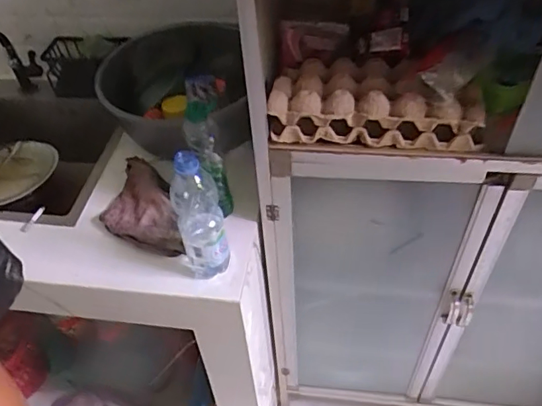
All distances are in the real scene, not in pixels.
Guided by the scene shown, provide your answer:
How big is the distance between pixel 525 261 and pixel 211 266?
0.56 metres

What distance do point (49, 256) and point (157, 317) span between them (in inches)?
8.38

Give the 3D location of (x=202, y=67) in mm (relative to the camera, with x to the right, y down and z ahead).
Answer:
(-158, -315, 1178)

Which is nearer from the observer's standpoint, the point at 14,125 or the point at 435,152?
the point at 435,152

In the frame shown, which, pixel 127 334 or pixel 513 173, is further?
pixel 127 334

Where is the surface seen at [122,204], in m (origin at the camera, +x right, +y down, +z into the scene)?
(-0.278, 0.003, 0.946)

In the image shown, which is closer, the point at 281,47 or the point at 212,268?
the point at 212,268

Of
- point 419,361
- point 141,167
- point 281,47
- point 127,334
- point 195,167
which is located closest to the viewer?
point 195,167

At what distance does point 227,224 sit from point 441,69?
41.4 cm

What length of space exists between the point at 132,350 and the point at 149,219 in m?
0.73

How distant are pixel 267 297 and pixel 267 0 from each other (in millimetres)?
600

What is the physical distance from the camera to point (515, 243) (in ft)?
2.90

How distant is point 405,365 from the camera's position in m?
1.24

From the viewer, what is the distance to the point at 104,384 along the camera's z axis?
5.061 ft

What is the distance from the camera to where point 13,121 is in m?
1.27

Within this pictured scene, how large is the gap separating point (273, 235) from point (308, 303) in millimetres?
257

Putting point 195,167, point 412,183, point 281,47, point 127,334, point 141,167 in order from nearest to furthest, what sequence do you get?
point 195,167
point 412,183
point 281,47
point 141,167
point 127,334

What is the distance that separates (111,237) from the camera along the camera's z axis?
2.984 feet

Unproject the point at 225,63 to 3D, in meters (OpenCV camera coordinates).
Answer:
(-0.098, -0.303, 1.102)

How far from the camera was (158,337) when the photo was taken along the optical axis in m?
1.45

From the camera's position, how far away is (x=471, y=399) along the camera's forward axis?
133.7 cm

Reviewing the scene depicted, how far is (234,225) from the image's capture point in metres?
0.88

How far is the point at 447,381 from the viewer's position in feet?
4.17
